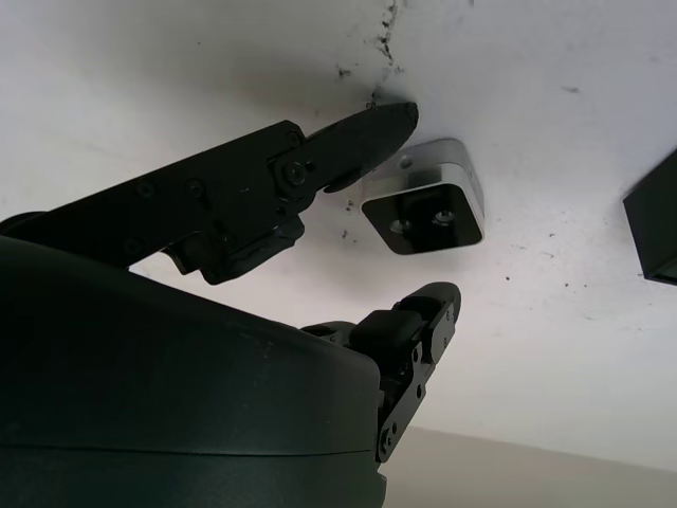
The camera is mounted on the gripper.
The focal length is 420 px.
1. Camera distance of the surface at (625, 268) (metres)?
0.205 m
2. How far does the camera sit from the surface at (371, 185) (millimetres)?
161 mm
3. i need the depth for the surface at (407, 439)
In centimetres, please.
72.7 cm
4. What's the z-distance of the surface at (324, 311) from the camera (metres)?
0.313 m
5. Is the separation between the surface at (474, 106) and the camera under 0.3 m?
Yep
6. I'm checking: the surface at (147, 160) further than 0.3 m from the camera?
Nope
